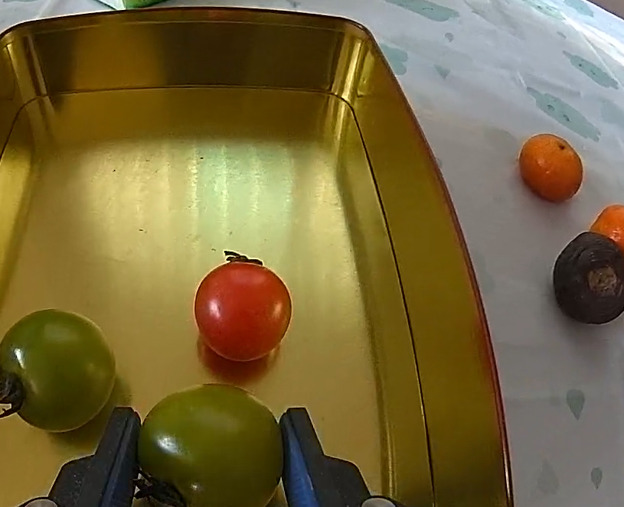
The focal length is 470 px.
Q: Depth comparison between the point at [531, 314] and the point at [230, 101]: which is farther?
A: The point at [230, 101].
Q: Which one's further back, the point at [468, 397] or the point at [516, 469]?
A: The point at [516, 469].
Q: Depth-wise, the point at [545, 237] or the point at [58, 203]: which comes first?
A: The point at [58, 203].
